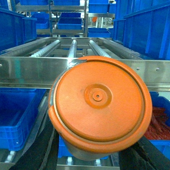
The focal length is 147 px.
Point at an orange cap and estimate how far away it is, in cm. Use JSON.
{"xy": [98, 104], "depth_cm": 6.5}
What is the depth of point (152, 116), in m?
0.929
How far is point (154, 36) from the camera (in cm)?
47.2
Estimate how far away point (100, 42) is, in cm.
116.2
